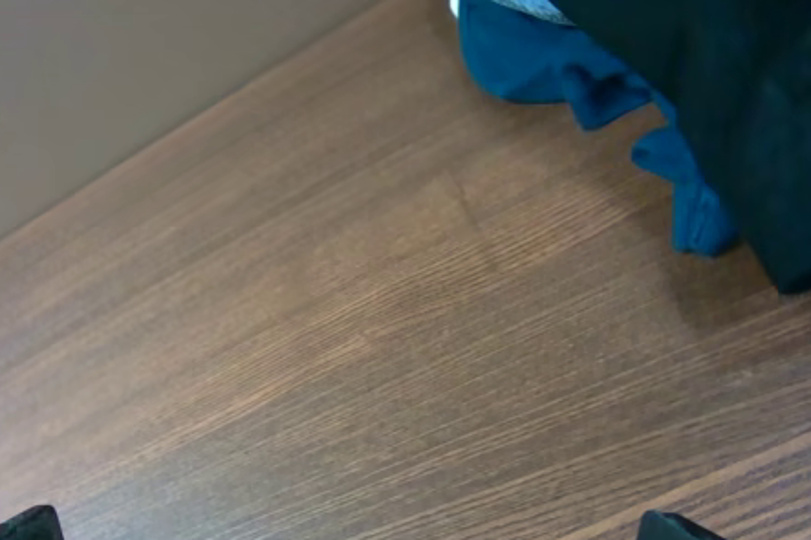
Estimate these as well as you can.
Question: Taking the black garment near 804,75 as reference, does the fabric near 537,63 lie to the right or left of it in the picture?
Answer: left

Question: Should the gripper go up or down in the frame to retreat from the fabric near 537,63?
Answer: down

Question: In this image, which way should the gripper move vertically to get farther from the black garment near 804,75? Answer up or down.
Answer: down

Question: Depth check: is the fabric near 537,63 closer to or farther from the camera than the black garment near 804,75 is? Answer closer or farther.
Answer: farther

